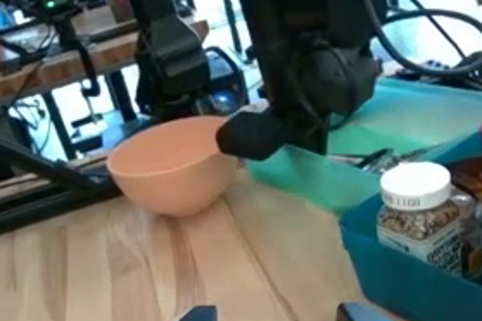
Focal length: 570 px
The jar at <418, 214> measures 5.2 centimeters across.
